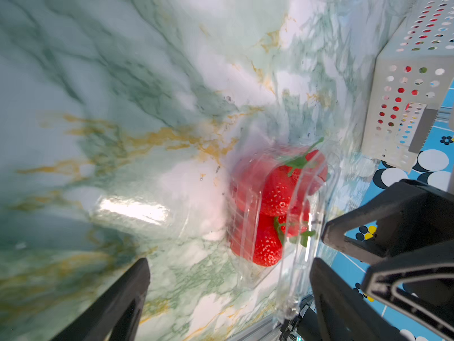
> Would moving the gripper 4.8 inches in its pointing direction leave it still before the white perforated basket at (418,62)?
Yes.
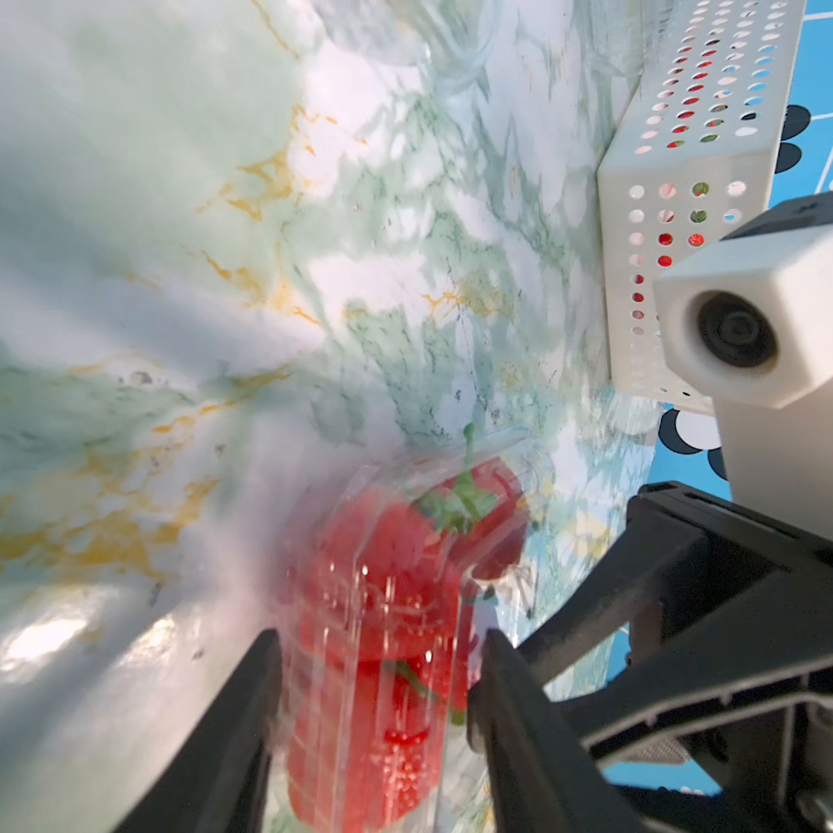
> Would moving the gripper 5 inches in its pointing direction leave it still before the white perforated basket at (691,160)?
Yes.
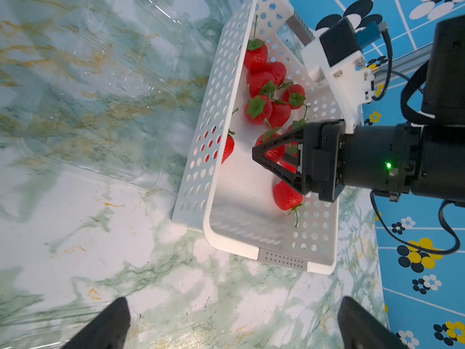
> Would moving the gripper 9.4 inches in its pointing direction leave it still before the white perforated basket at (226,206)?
No.
